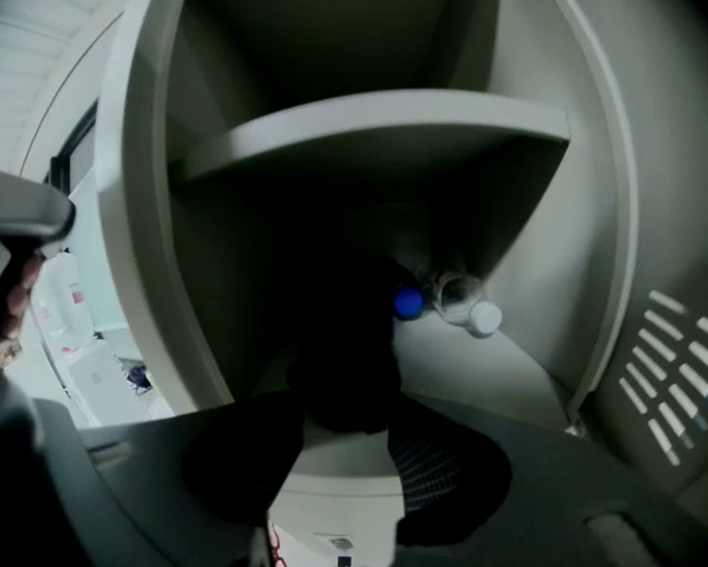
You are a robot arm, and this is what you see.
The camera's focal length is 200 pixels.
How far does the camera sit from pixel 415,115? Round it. 9 centimetres
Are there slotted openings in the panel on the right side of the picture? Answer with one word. Yes
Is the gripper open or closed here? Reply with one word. Open
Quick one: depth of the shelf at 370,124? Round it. 10 centimetres
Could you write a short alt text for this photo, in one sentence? A gripper reaches into a dim, pale cabinet where bottles with coloured caps lie on their sides.
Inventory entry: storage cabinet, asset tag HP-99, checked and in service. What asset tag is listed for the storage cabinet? Asset tag HP-99
